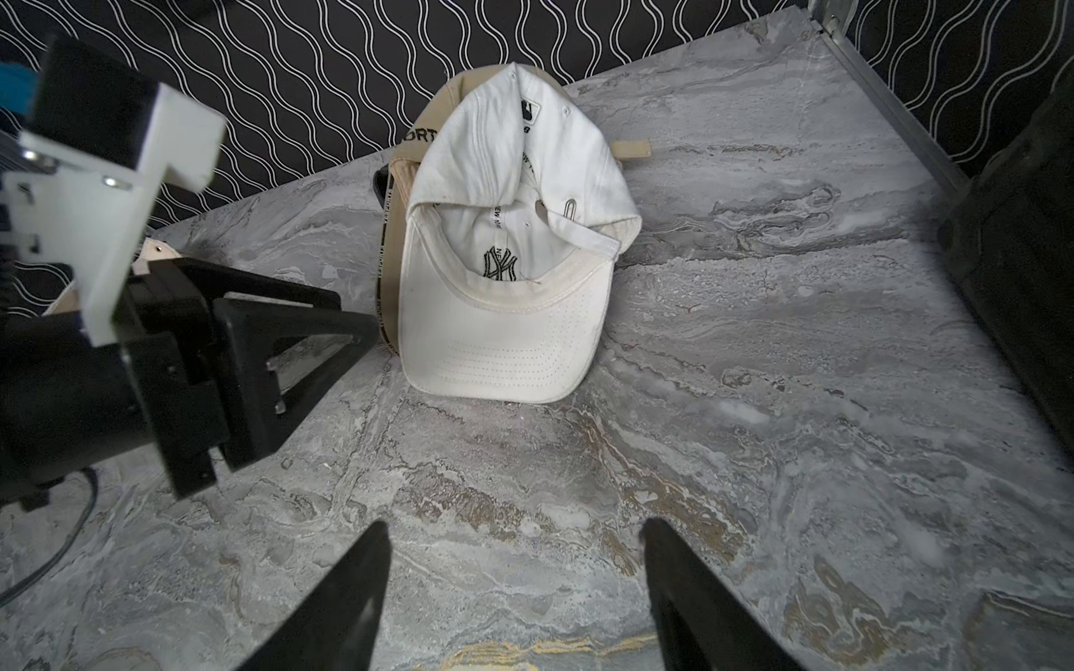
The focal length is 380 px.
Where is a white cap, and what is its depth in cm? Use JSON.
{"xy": [523, 220], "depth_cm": 36.4}
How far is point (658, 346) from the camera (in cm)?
33.7
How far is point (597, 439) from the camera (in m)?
0.315
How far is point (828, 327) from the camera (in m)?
0.301
